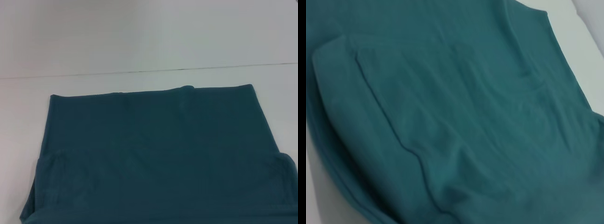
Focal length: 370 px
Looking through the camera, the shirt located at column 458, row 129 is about 13.7 inches away.
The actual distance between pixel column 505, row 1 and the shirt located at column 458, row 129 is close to 13.2 inches.
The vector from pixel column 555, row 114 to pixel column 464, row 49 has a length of 6.9 inches.
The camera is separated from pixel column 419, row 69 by 13.8 inches.
